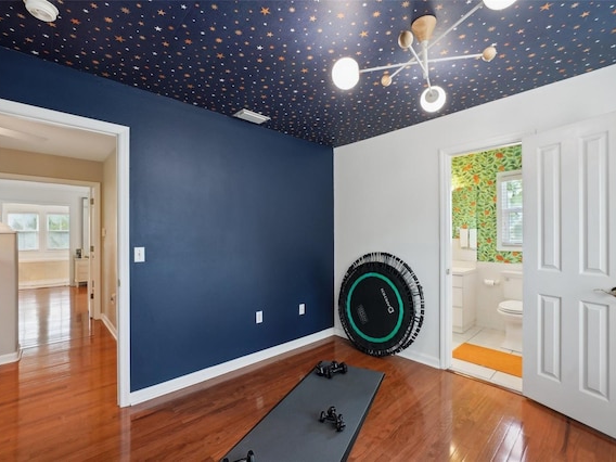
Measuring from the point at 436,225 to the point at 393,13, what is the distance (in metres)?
1.96

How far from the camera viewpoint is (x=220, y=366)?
282 cm

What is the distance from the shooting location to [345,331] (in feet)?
11.5

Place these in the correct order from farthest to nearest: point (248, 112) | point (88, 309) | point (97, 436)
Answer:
point (88, 309) > point (248, 112) > point (97, 436)

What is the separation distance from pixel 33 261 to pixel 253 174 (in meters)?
7.66

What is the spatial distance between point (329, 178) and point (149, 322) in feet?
8.46

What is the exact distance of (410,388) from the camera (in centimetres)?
252

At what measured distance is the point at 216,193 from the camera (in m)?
2.83

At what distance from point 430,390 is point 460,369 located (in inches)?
22.7

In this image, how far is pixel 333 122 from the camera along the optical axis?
301 centimetres

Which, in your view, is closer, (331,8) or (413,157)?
(331,8)

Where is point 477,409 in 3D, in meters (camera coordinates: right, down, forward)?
(1.27, 1.34, 2.20)

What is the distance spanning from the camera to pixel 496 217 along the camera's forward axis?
3960 millimetres

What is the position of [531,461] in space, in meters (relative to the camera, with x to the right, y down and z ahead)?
(1.29, 1.33, 1.68)

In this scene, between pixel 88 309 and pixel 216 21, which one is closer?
pixel 216 21

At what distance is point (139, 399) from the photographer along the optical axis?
7.72 ft

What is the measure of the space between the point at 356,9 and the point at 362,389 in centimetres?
205

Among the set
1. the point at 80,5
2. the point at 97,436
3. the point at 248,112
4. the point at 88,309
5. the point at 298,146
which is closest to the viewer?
the point at 80,5

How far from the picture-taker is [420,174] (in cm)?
307

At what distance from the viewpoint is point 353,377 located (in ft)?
6.13

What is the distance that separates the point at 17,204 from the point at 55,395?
7.08 metres

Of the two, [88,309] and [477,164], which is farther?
[88,309]

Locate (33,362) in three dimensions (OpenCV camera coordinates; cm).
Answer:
(-282, 136, 311)
